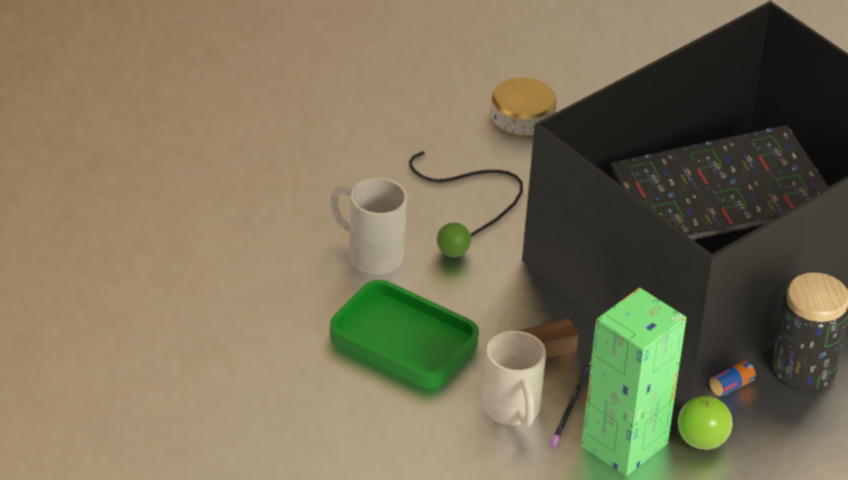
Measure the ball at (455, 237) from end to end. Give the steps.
Real size: about 4.1 cm
Edge pixels: (442, 252), (465, 228)
Apparent size = sqrt((465 - 442)^2 + (252 - 228)^2) = 33 px
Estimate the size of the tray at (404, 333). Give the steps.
Real size: about 16.7 cm
Edge pixels: (343, 305), (464, 361)
Apparent size = sqrt((464 - 343)^2 + (361 - 305)^2) = 133 px
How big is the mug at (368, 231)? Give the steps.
Real size: about 11.4 cm
Edge pixels: (368, 179), (368, 272)
Apparent size = 272 - 179 = 93 px
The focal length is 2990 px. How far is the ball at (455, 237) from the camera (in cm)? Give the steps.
Distance = focal length * real size / apparent size = 2990 * 4.1 / 33 = 371.5 cm
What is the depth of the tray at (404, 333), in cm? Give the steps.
Distance = focal length * real size / apparent size = 2990 * 16.7 / 133 = 375.4 cm
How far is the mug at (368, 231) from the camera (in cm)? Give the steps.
Distance = focal length * real size / apparent size = 2990 * 11.4 / 93 = 366.5 cm
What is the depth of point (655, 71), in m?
3.659
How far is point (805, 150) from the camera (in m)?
3.819
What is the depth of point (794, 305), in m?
3.482
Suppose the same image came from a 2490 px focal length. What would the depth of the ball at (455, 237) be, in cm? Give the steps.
Distance = focal length * real size / apparent size = 2490 * 4.1 / 33 = 309.4 cm
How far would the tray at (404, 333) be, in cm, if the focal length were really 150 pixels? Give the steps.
Distance = focal length * real size / apparent size = 150 * 16.7 / 133 = 18.8 cm
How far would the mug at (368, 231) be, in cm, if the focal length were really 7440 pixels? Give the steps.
Distance = focal length * real size / apparent size = 7440 * 11.4 / 93 = 912.0 cm
